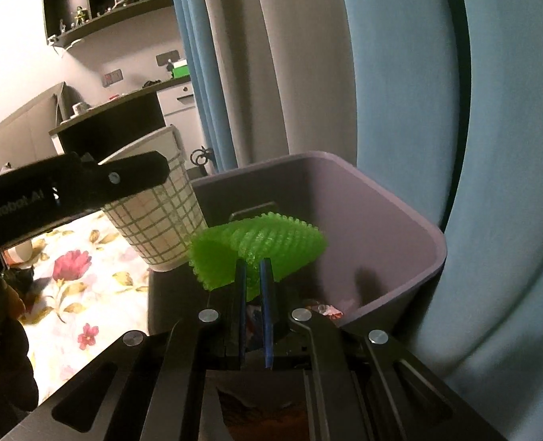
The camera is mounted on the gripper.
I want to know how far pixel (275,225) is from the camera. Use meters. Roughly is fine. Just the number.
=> 0.16
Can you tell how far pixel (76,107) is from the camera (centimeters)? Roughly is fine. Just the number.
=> 104
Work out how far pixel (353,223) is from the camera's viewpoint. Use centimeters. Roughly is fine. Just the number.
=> 30
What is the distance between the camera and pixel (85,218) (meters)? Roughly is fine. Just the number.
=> 0.35
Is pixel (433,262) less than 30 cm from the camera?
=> Yes.
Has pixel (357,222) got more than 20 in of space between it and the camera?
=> No.
